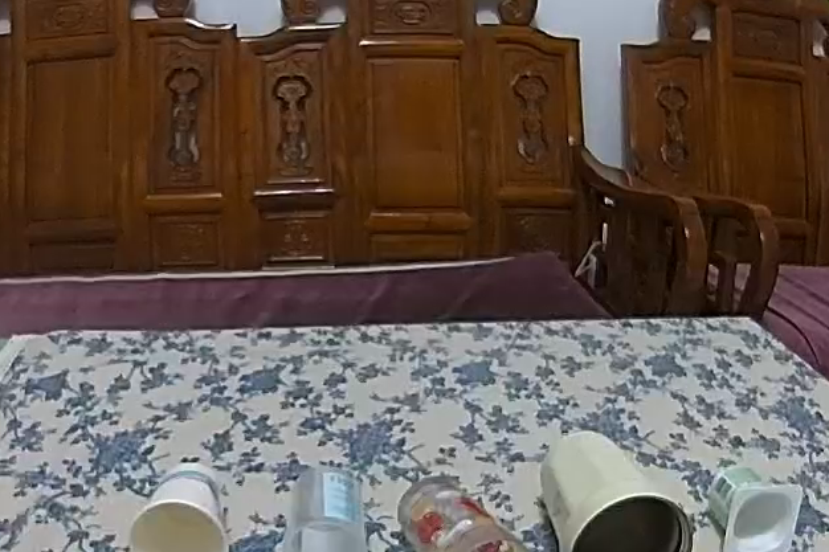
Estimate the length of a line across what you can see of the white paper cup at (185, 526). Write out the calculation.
Real span ≈ 6.7 cm
Opposite edges: (131, 526), (225, 526)
Apparent span = 225 - 131 = 94 px
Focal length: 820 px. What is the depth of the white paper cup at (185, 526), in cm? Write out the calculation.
Depth = focal length · real span / apparent span = 820 · 6.7 / 94 = 58.4 cm
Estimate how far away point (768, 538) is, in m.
0.57
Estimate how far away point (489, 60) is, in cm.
159.0
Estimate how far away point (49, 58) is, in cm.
155.8
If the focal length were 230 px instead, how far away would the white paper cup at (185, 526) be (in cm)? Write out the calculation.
Depth = focal length · real span / apparent span = 230 · 6.7 / 94 = 16.4 cm
